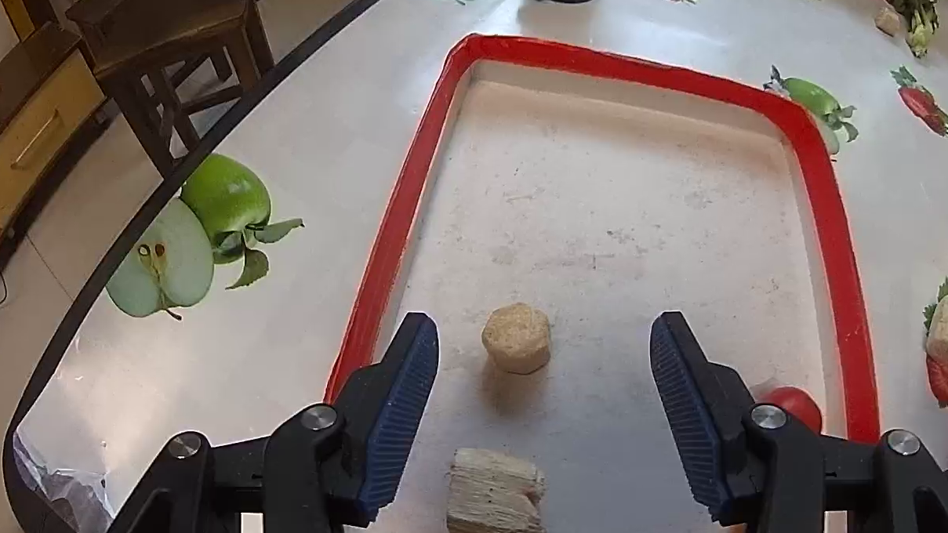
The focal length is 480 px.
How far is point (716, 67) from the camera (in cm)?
30.9
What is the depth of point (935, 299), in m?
0.218
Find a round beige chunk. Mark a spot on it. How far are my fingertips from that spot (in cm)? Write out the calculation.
Where the fingertips would meet: at (541, 324), depth ≈ 13.1 cm
Round beige chunk: at (517, 337), depth ≈ 16.5 cm
Forward = object depth - fingertip depth = 16.5 - 13.1 = 3.4 cm
Right of the fingertips ≈ -0.9 cm
Down from the fingertips ≈ 1.4 cm
Straight-line distance = √(forward² + right² + down²) = √(3.4² + (-0.9)² + 1.4²) = 3.8 cm
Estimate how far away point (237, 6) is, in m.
0.758
